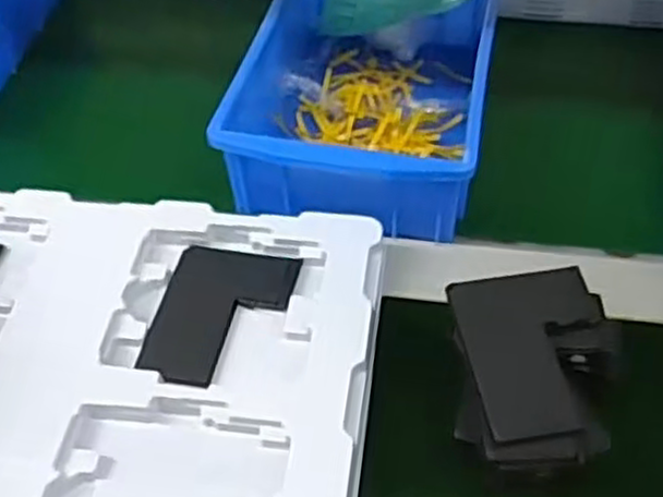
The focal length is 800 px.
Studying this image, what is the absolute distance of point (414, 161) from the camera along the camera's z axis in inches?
15.55

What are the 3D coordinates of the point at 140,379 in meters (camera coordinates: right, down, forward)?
(-0.083, 0.057, 0.350)

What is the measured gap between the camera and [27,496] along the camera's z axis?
315 mm

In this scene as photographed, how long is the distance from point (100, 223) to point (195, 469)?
0.14 metres

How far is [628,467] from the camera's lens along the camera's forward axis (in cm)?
33.4

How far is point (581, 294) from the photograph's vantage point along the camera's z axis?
0.34 m

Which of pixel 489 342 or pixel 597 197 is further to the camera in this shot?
pixel 597 197

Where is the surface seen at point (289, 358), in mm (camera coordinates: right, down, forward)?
(-19, 49, 357)

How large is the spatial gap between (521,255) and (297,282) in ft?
0.41

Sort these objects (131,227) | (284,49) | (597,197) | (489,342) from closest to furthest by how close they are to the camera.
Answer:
(489,342)
(131,227)
(284,49)
(597,197)

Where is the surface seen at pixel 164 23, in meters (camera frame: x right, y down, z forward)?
(-0.128, -0.172, 0.619)

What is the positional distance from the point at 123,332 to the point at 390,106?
0.692 ft

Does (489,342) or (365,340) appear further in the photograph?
(365,340)

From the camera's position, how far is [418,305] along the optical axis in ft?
1.31

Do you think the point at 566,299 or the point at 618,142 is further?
the point at 618,142

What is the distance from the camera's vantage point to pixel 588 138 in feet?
2.22

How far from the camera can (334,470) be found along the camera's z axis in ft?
1.04

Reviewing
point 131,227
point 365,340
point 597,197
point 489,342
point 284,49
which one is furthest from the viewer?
point 597,197

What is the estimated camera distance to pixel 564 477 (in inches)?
13.08

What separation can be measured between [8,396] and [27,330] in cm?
3.5

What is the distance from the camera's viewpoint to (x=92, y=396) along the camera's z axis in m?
0.34

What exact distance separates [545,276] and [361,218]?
0.335 ft

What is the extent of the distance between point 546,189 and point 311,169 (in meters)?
0.35
